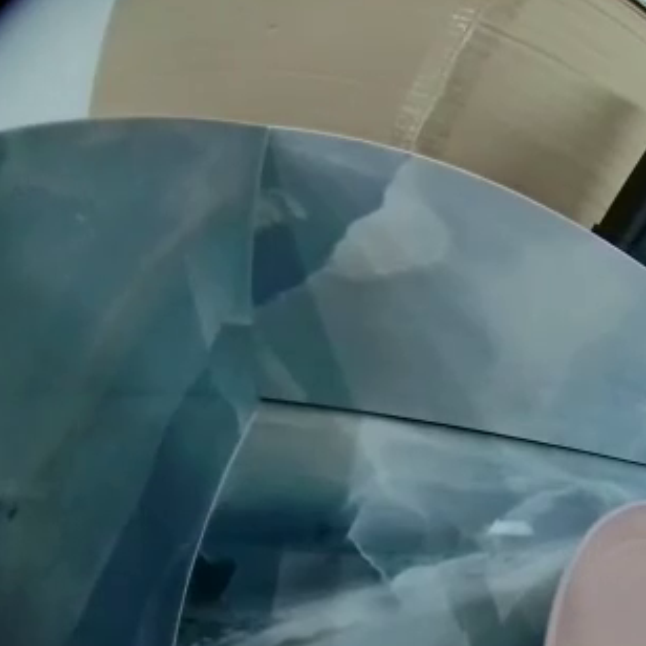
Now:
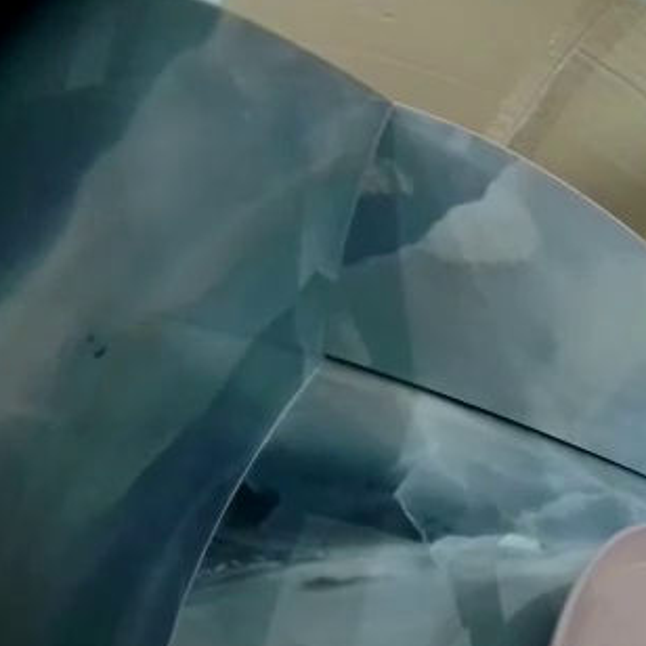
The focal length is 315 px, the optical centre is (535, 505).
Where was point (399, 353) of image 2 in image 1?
[333, 382]
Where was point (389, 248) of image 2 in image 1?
[296, 279]
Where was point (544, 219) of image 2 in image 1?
[452, 214]
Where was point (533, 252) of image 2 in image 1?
[447, 253]
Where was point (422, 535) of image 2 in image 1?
[382, 574]
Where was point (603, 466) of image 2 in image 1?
[567, 457]
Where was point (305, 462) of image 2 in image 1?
[254, 520]
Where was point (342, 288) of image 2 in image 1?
[260, 328]
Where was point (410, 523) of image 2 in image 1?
[367, 563]
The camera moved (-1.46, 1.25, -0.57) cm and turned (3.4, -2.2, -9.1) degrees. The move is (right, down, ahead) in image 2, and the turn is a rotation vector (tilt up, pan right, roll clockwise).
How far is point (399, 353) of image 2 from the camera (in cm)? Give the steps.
In image 1: (333, 382)
Lens distortion: too large to triangulate
Depth by eye ≈ 15.5 cm
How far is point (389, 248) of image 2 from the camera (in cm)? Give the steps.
In image 1: (296, 279)
Lens distortion: too large to triangulate
Depth by eye ≈ 11.1 cm
